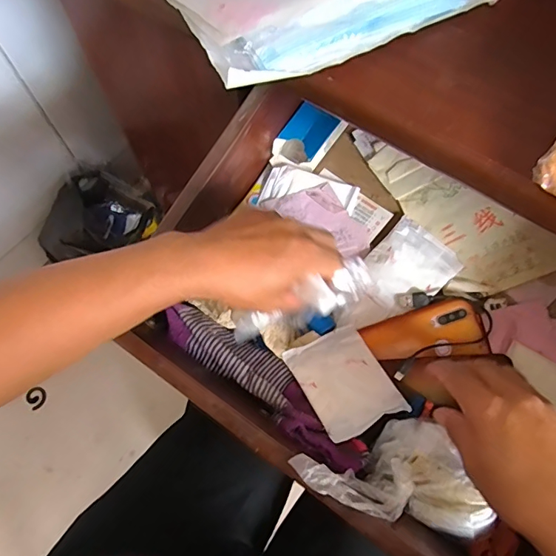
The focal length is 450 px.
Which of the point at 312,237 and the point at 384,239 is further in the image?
the point at 384,239

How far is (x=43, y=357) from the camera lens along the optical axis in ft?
0.94

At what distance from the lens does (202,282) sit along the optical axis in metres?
0.29

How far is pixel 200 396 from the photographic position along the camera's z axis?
0.33 metres

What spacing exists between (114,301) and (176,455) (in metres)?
0.26

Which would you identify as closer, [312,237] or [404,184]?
[312,237]

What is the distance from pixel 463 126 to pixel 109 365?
2.870 feet

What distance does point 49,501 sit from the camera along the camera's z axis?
0.82 m

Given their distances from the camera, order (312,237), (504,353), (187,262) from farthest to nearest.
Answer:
(504,353) → (312,237) → (187,262)

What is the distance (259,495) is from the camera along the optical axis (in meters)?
0.45

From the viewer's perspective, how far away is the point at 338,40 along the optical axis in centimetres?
30.6

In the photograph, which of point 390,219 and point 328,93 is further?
point 390,219

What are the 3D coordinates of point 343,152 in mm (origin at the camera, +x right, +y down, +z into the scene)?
(68, -131, 468)

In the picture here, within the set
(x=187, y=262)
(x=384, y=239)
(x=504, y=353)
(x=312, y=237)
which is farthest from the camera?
(x=384, y=239)

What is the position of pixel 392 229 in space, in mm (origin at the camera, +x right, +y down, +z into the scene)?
(113, -48, 442)

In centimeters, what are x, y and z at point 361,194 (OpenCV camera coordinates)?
(8.6, -8.5, 45.6)

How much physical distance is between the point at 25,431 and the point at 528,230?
942mm

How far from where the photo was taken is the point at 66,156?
0.87 meters

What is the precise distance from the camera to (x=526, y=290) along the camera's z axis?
409 millimetres

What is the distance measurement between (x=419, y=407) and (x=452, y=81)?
247 millimetres

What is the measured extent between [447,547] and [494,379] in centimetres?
13.3

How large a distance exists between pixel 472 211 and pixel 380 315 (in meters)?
0.14

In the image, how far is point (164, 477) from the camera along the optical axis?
46.0 cm
